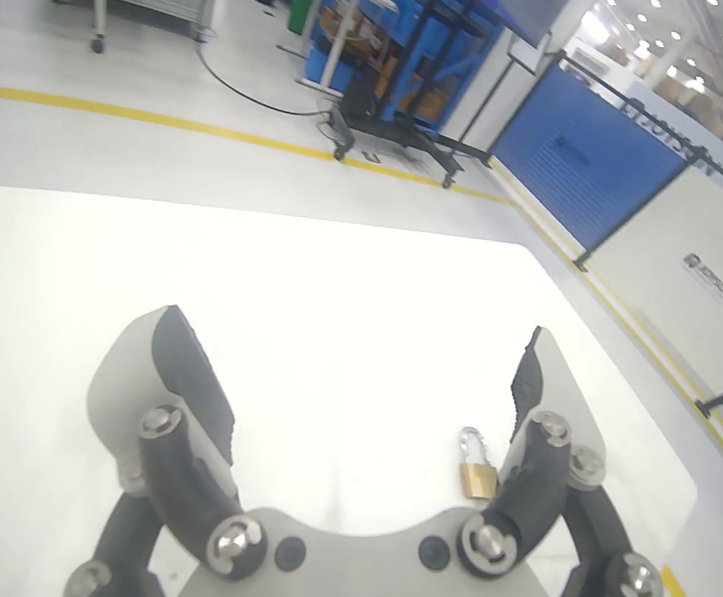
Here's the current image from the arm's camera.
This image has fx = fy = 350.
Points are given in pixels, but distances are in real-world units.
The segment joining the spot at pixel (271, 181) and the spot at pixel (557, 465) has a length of 181.8 centimeters.
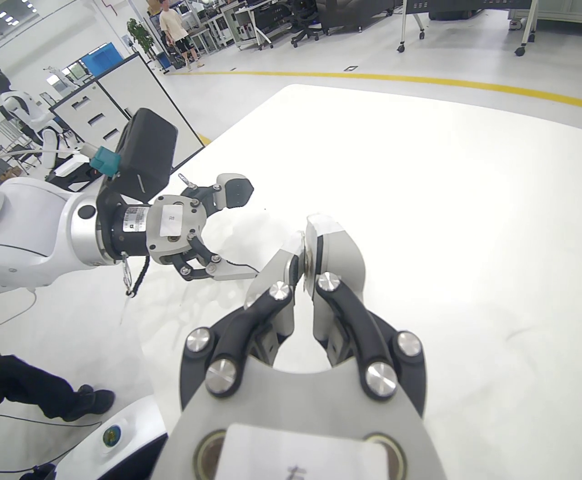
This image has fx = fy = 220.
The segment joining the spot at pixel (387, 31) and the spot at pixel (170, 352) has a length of 376.5 centimeters.
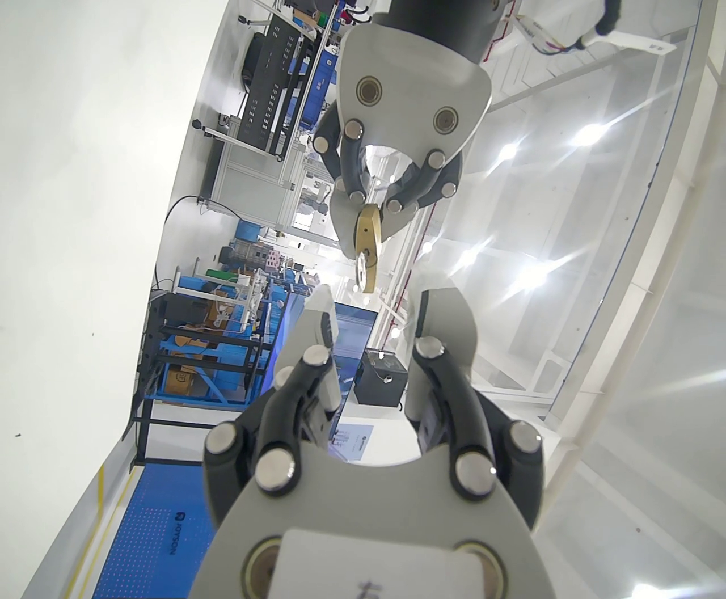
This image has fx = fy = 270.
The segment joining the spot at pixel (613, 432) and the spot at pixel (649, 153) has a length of 281.4 centimeters.
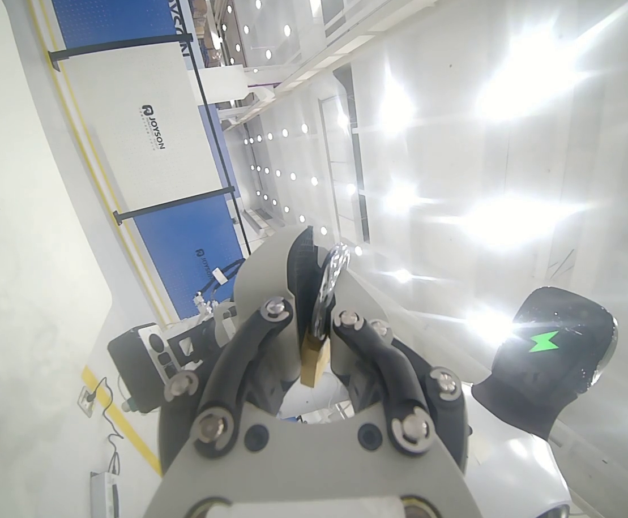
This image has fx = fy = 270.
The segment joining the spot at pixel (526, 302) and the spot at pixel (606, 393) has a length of 485.9 centimeters.
